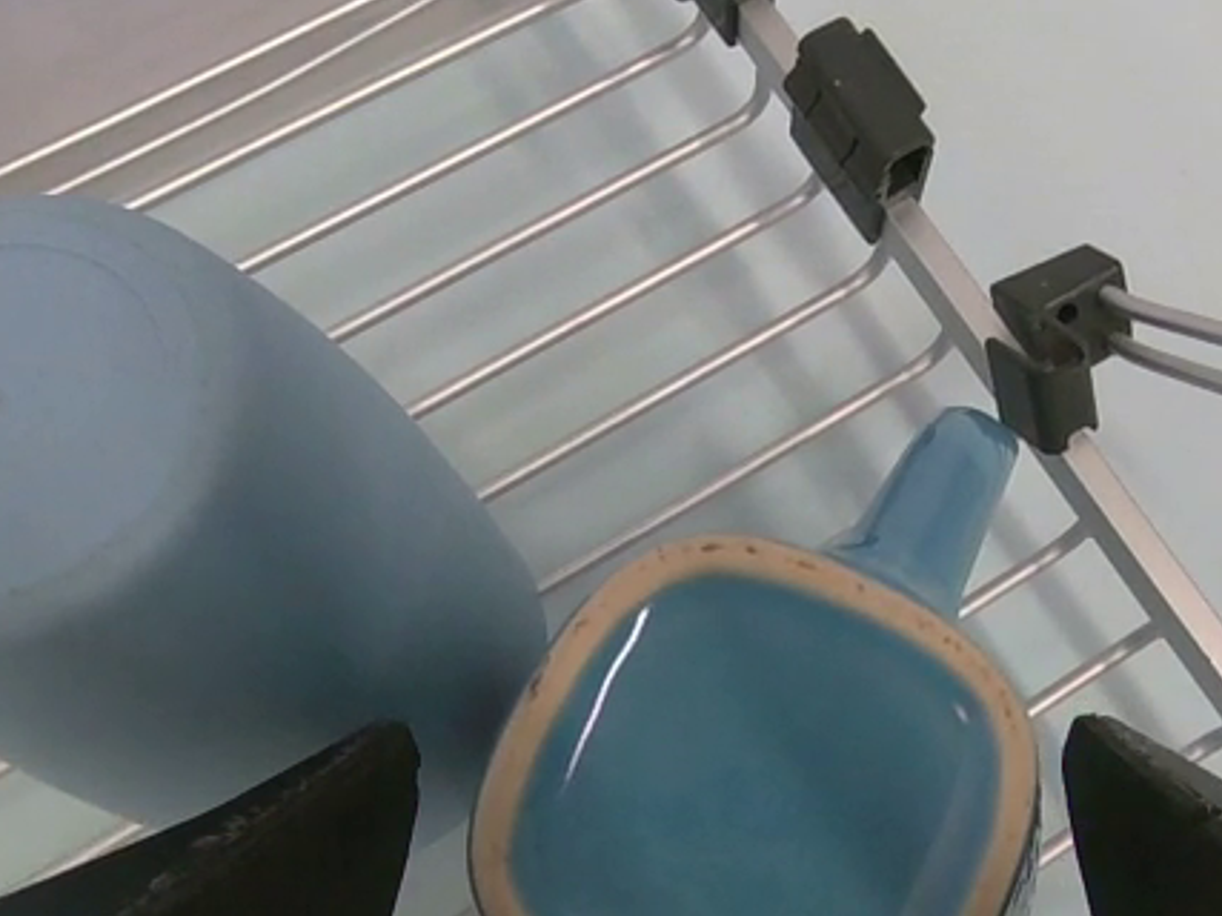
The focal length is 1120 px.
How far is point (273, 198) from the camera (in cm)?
28.4
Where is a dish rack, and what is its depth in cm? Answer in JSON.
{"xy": [507, 164], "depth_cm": 28.9}
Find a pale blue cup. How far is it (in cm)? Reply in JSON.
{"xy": [147, 542], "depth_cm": 11.0}
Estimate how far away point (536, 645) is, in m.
0.201
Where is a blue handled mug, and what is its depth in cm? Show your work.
Location: (756, 828)
Opposite edges: (479, 802), (1038, 761)
Size in the image = √((1038 - 479)² + (802 - 761)²) = 561 px
Physical size ≈ 5.4 cm
Distance from the camera = focal length × physical size / size in the image = 1120 × 5.4 / 561 = 10.8 cm
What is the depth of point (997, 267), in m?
0.285
